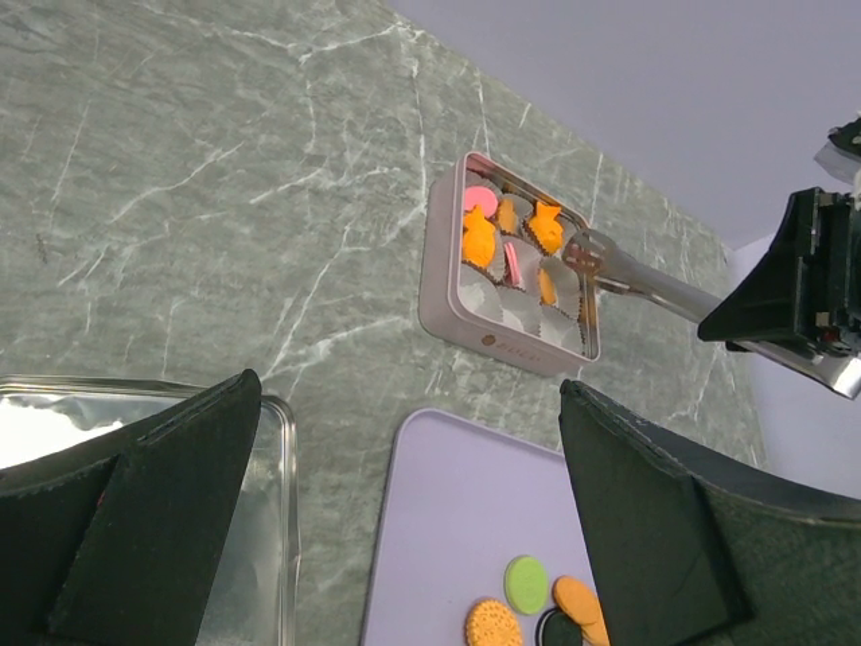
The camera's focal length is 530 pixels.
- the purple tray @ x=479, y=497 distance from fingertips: 32.8cm
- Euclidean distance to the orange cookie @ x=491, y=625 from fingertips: 32.8cm
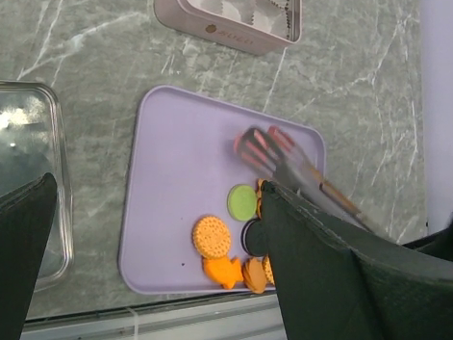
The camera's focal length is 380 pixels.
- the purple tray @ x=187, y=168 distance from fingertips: 28.2cm
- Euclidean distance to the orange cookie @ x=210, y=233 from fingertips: 28.9cm
